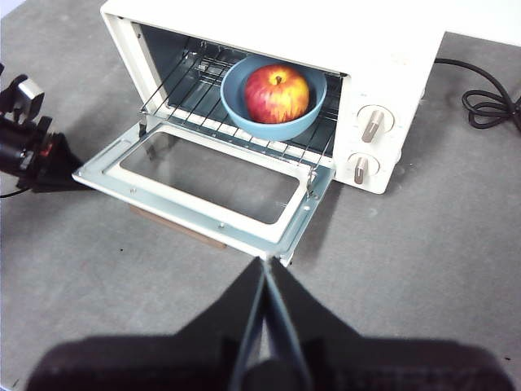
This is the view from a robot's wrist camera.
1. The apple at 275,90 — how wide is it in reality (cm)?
Around 7.2 centimeters across.
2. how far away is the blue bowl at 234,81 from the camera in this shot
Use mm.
Close to 430 millimeters.
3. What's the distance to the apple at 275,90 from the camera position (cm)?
Roughly 39.6 centimeters.
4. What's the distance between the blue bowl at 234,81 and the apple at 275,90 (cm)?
They're about 6.2 centimeters apart.
